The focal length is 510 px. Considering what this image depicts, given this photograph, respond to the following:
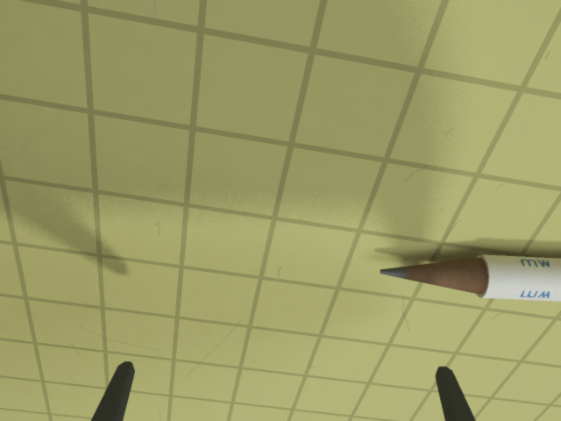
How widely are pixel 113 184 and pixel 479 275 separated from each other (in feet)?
0.318

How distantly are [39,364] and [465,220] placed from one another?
0.149m

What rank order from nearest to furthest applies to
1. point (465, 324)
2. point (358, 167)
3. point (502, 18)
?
point (502, 18) → point (358, 167) → point (465, 324)

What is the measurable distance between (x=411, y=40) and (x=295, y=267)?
0.070 meters

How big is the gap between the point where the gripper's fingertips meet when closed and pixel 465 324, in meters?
0.063

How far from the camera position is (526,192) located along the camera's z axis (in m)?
0.128

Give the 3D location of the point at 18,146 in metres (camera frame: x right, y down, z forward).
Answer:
(-0.062, -0.015, 0.122)

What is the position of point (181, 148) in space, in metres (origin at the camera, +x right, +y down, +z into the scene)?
(-0.024, -0.015, 0.122)

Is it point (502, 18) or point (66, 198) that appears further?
point (66, 198)

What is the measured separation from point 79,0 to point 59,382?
141 mm

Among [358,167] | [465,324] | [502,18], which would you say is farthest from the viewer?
[465,324]

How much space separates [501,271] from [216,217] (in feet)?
0.249

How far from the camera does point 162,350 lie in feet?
0.566

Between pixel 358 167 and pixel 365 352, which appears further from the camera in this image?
pixel 365 352

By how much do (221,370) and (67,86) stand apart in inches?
4.33

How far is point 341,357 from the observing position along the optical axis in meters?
0.173

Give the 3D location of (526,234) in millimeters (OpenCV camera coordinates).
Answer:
(66, 6, 137)

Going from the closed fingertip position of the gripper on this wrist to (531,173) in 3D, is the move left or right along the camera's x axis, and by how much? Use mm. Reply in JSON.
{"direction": "right", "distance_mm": 60}

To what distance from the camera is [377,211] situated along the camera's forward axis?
133 millimetres

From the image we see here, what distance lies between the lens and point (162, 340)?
169mm

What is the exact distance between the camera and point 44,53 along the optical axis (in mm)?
107

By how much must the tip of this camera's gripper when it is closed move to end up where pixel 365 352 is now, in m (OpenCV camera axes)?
(0.027, 0.006, 0.037)

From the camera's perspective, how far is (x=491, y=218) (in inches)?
5.26

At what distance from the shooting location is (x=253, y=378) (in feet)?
0.597

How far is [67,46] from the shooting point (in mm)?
106

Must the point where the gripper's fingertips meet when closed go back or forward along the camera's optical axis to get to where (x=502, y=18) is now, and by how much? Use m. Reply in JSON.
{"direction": "back", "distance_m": 0.033}
